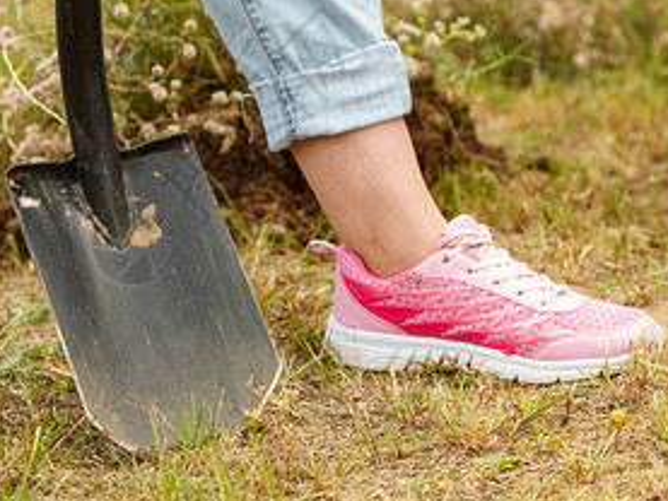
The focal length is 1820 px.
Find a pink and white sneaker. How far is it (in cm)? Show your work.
Location: (476, 316)
Edge pixels: (334, 297), (659, 338)
Size in the image = sqrt((659 - 334)^2 + (338 - 297)^2) = 328 px
Actual size ≈ 25.6 cm
Depth = focal length * actual size / size in the image = 1820 * 25.6 / 328 = 142.0 cm
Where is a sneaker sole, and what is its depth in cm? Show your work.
Location: (459, 355)
Edge pixels: (326, 343), (657, 340)
Size in the image = sqrt((657 - 326)^2 + (343 - 340)^2) = 331 px
Actual size ≈ 26.2 cm
Depth = focal length * actual size / size in the image = 1820 * 26.2 / 331 = 144.1 cm
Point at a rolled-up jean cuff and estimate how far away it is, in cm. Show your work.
Location: (336, 97)
Edge pixels: (264, 119), (406, 73)
Size in the image = sqrt((406 - 264)^2 + (119 - 73)^2) = 149 px
Actual size ≈ 11.2 cm
Depth = focal length * actual size / size in the image = 1820 * 11.2 / 149 = 136.8 cm
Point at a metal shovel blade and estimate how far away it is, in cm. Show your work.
Location: (150, 299)
Edge pixels: (71, 160), (213, 432)
Size in the image = sqrt((213 - 71)^2 + (432 - 160)^2) = 307 px
Actual size ≈ 23.6 cm
Depth = focal length * actual size / size in the image = 1820 * 23.6 / 307 = 139.9 cm
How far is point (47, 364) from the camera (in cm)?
147.0
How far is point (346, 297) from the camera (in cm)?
145.6
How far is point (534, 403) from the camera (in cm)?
134.7
